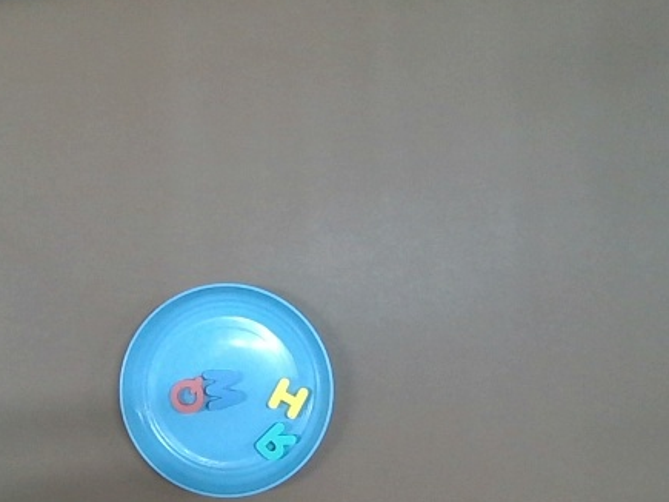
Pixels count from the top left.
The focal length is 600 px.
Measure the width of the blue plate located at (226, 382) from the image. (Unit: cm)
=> 19.7cm.
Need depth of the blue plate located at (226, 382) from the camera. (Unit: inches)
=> 22.2in.
